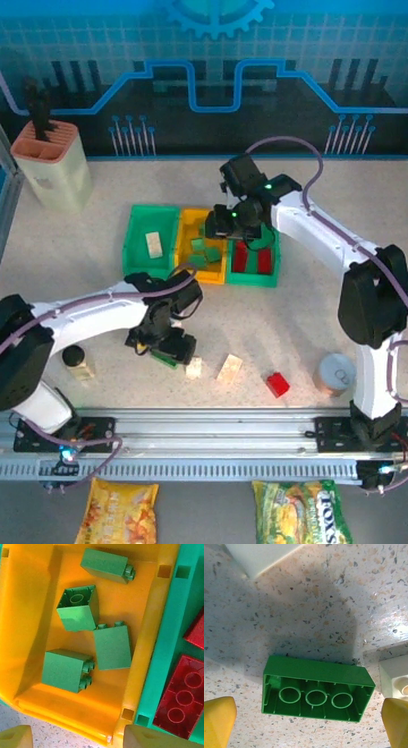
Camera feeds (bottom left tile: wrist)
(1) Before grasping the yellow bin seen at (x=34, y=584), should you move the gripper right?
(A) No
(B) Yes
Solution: A
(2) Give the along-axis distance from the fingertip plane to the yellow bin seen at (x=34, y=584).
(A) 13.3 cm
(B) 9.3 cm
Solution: A
